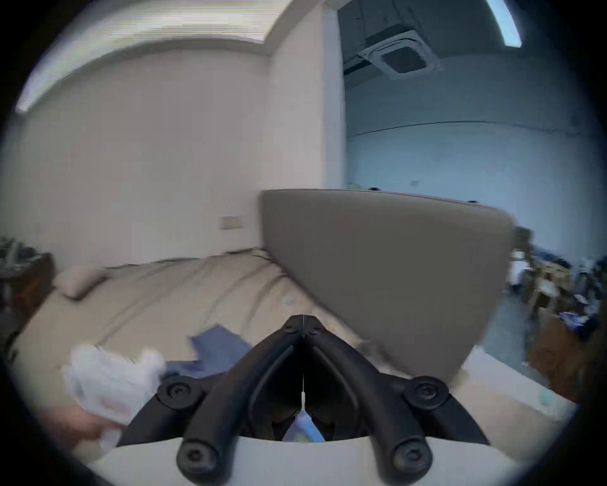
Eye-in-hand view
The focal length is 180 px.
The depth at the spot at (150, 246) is 108.4 cm.
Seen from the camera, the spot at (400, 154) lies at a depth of 405.0 cm.
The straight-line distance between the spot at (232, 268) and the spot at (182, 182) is 75.7 cm.
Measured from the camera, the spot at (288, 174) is 104.9 cm away.
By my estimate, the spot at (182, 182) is 110.7 cm from the camera.
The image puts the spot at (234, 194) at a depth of 132.1 cm.
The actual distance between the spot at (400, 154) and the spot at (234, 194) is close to 465.2 cm.
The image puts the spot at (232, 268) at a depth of 115.5 cm.
